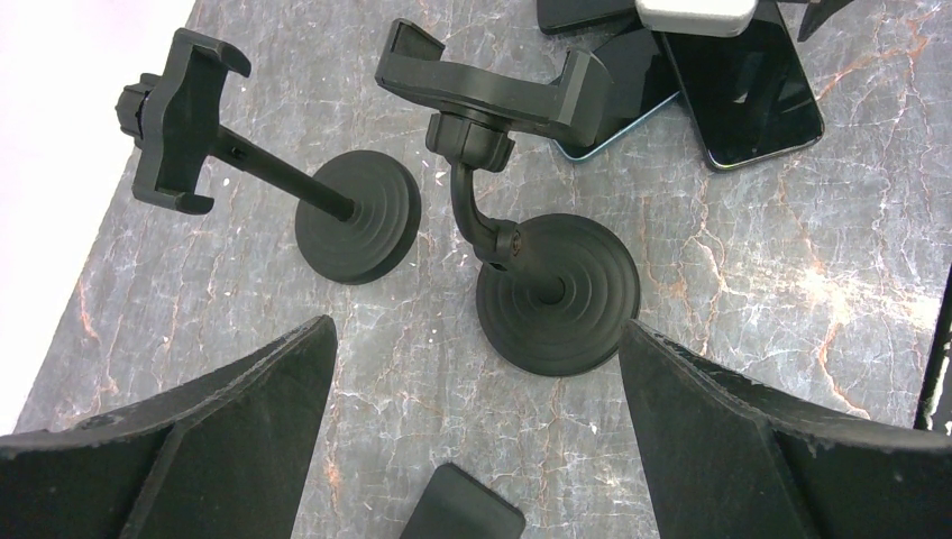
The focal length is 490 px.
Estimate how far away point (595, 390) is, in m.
0.320
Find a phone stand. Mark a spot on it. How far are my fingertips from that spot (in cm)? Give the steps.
Where the fingertips would meet: pixel (477, 331), depth ≈ 14.9 cm
Phone stand: pixel (358, 207), depth ≈ 38.8 cm
Forward = object depth - fingertip depth = 38.8 - 14.9 = 23.9 cm
Right of the fingertips ≈ -9.8 cm
Down from the fingertips ≈ -7.0 cm
Distance = √(forward² + right² + down²) = √(23.9² + (-9.8)² + (-7.0)²) = 26.8 cm
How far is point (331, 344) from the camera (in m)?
0.147
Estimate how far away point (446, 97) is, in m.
0.149
